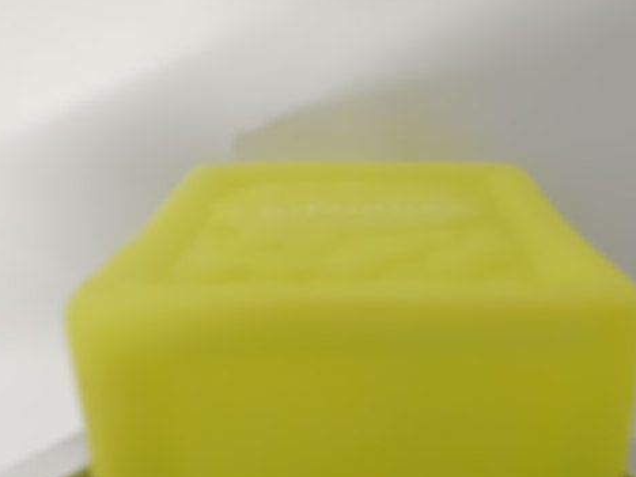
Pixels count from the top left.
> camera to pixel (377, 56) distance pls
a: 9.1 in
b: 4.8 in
b
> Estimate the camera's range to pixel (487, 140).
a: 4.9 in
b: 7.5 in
a
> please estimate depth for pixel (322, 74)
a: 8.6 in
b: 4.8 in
b
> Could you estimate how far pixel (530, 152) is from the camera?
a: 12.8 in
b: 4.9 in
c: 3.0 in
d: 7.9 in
b
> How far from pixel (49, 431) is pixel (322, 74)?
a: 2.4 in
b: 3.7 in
b
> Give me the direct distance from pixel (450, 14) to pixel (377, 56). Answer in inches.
0.6 in
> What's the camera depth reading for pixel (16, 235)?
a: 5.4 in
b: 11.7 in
a
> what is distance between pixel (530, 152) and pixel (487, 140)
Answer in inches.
0.3 in
